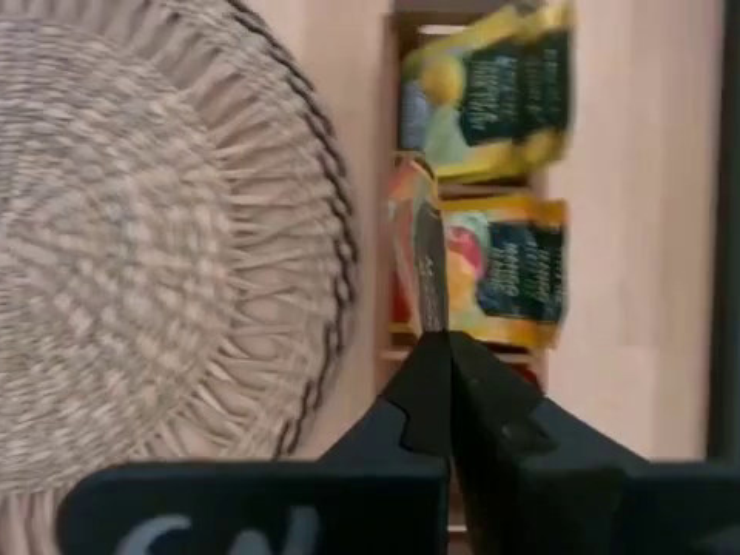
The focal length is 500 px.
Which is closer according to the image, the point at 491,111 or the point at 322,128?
the point at 491,111

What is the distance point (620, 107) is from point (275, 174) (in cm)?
20.1

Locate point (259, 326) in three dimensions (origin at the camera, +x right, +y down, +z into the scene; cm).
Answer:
(-5.9, 2.6, 27.1)

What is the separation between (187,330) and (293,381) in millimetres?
63

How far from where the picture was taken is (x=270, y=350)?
0.271m

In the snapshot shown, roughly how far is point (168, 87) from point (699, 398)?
1.124ft

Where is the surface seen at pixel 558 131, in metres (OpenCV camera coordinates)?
(0.078, -0.060, 0.202)

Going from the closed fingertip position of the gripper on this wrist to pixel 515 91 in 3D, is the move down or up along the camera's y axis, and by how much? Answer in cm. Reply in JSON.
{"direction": "up", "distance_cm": 9.6}

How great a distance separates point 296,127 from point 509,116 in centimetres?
12.1

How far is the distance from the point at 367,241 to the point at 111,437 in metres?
0.172

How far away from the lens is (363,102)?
11.05 inches

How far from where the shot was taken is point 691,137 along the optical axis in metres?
0.280

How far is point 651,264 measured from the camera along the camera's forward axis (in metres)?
0.277

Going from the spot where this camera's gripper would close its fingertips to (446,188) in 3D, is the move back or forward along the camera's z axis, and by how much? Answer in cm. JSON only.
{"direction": "forward", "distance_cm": 12.4}

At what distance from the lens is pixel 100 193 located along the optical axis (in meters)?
0.272

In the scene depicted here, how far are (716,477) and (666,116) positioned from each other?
308mm

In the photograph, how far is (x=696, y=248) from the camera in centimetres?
27.7

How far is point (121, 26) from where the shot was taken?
27.7 centimetres

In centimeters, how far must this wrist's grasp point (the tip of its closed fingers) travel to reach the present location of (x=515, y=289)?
11.9

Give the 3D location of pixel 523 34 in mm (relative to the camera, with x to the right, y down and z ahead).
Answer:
(65, -103, 208)

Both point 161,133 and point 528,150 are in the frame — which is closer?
point 528,150

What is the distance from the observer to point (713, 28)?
0.929ft

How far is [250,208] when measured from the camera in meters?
0.274

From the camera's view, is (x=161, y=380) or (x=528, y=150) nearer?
(x=528, y=150)

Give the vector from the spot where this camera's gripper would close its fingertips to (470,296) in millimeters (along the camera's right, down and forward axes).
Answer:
(32, -9, 118)
